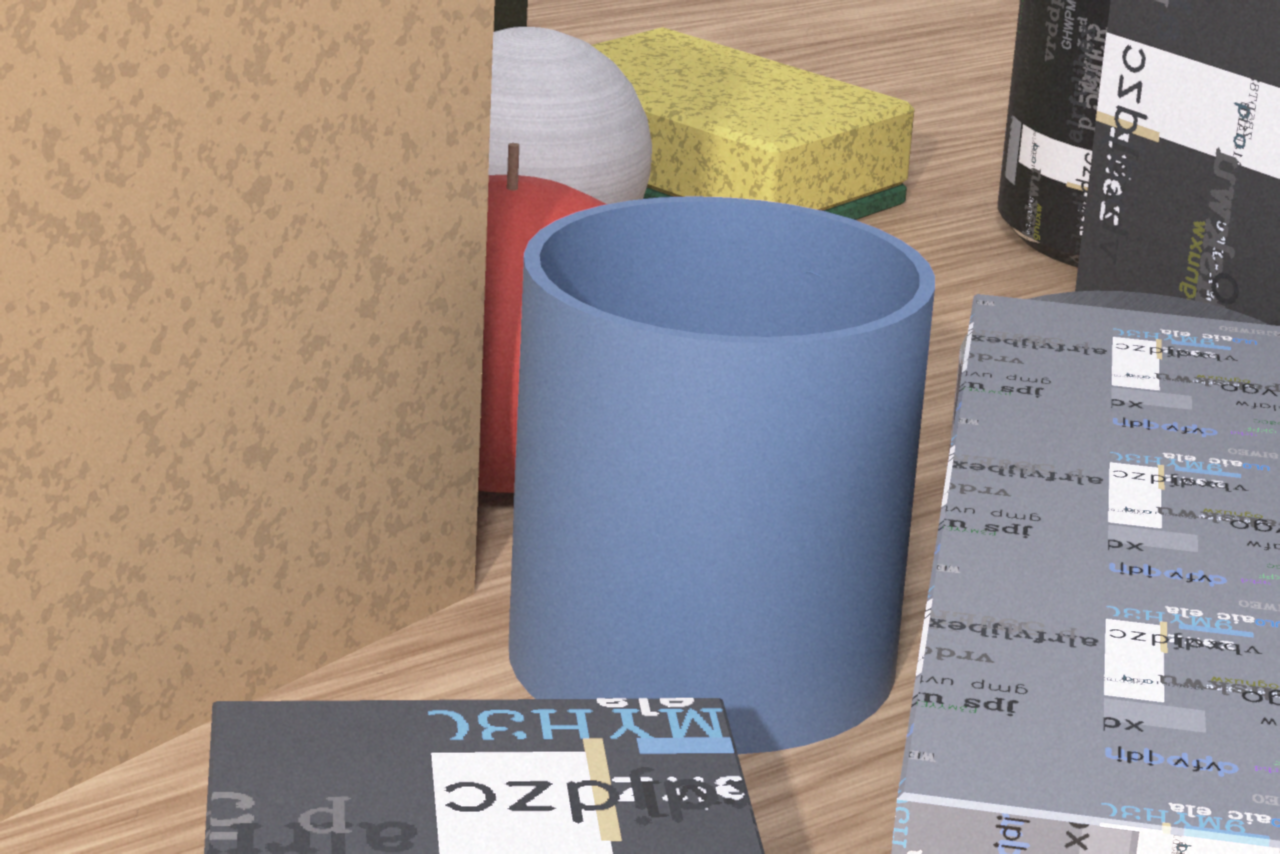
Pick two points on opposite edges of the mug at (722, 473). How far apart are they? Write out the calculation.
True size ≈ 7.7 cm
Endpoints: (516, 453), (913, 493)
Size in pixels = √((913 − 516)² + (493 − 453)²) = 399 px
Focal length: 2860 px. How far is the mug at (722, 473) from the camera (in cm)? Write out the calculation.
Depth = focal length × true size ÷ size in pixels = 2860 × 7.7 ÷ 399 = 55.2 cm
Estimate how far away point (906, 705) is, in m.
0.567
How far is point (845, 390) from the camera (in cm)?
52.2
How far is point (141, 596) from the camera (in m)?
0.522
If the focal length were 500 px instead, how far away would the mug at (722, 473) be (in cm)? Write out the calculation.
Depth = focal length × true size ÷ size in pixels = 500 × 7.7 ÷ 399 = 9.6 cm
